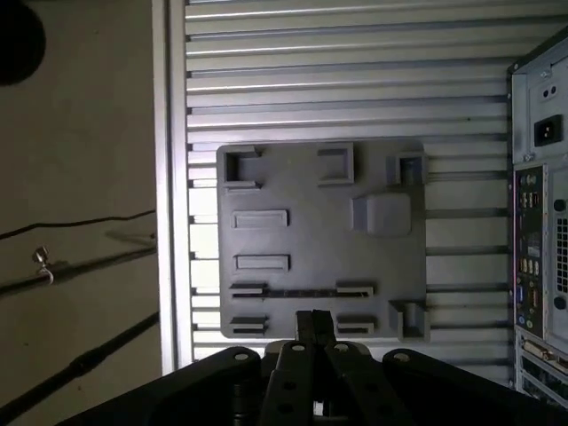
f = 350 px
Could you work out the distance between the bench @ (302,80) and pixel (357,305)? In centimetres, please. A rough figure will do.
around 25 centimetres
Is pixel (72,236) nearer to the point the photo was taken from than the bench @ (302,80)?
nope
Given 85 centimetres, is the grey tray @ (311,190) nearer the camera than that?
yep
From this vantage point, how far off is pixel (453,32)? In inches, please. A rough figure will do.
around 14 inches
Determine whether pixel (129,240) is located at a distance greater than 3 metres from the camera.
nope
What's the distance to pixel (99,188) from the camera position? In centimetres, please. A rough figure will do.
around 119 centimetres
